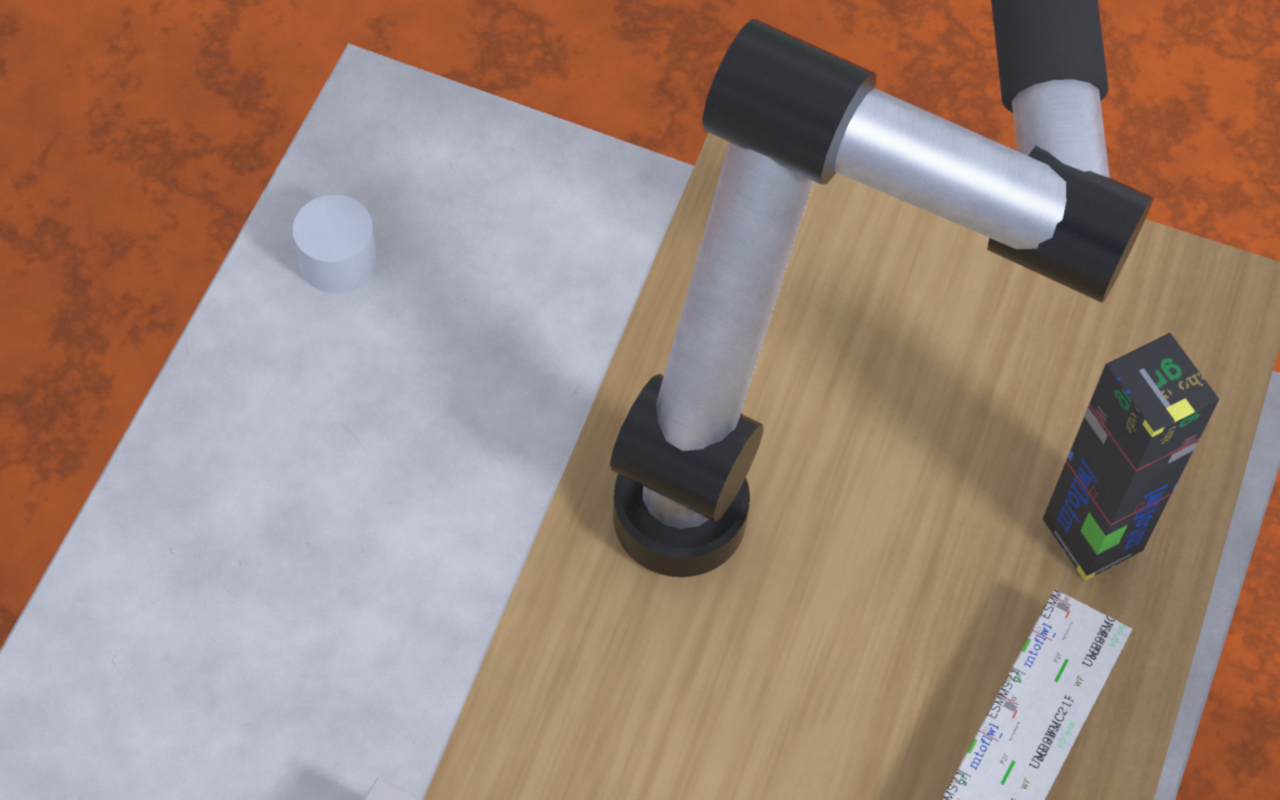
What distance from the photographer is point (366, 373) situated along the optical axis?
146.3 cm

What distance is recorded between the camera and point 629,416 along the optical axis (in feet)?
4.331

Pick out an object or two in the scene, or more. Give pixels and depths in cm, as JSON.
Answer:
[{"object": "cylinder", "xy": [334, 243], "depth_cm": 146.2}]

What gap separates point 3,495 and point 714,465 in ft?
4.166

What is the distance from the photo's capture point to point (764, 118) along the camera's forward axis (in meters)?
1.157

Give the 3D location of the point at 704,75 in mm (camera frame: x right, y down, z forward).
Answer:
(70, -351, 2655)

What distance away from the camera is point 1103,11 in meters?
2.713

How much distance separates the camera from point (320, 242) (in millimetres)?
1462

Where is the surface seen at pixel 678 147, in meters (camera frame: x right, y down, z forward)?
(0.041, -0.268, 2.610)

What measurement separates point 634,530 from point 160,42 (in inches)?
57.01

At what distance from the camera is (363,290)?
149.0 centimetres

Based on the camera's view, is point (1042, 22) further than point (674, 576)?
No

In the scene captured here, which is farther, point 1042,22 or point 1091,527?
point 1091,527

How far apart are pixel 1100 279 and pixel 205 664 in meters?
0.537

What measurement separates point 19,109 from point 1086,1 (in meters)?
1.614

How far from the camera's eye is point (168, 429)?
1.441 metres

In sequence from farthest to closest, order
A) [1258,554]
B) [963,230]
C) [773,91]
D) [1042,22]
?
[1258,554] > [963,230] > [1042,22] > [773,91]

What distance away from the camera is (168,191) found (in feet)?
8.412
